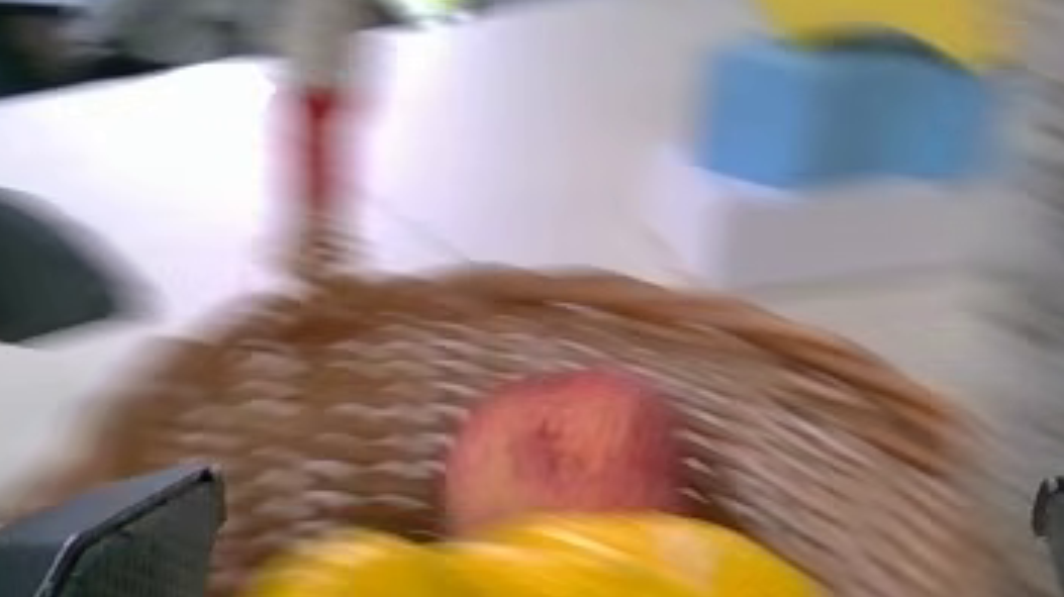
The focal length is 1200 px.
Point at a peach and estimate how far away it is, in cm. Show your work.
Location: (562, 443)
Edge pixels: (446, 461), (681, 437)
Apparent size = √((681 - 446)² + (461 - 437)²) = 236 px
Real size ≈ 5.4 cm
Distance from the camera = focal length × real size / apparent size = 1200 × 5.4 / 236 = 27.5 cm
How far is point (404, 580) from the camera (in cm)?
19.3
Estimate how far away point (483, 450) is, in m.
0.269
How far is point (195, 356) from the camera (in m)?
0.245
